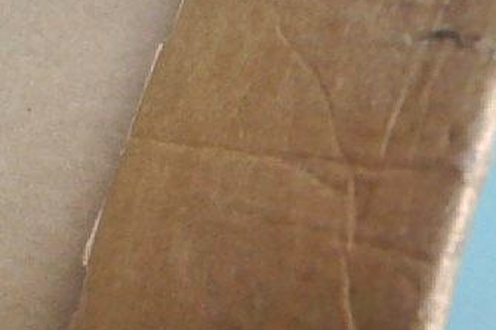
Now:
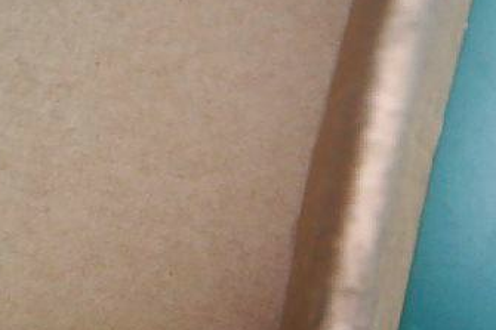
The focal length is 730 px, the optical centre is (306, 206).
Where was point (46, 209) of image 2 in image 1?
[12, 265]
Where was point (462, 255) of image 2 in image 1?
out of view
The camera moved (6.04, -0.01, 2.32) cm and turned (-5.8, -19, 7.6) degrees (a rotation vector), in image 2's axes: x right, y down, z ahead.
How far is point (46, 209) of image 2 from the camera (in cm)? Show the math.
Match in image 1: (12, 265)
Lens distortion: small
Without the rotation = (12, 265) rotated by (5.8, 19, -7.6) degrees = (273, 209)
Shift in x = 273 - 46 = 227 px
Pixels from centre = 273 - 306 = -33 px
Depth = (focal length × move right - pixels from centre × move ahead) / shift = (730 × 6.04 - (-33) × 2.32) / 227 = (4409.2 - (-76.56)) / 227 = 4485.76 / 227 = 19.8 cm
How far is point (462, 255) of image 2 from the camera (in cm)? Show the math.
Match in image 1: out of view, so can't triangulate
Estimated depth ≈ 17.7 cm
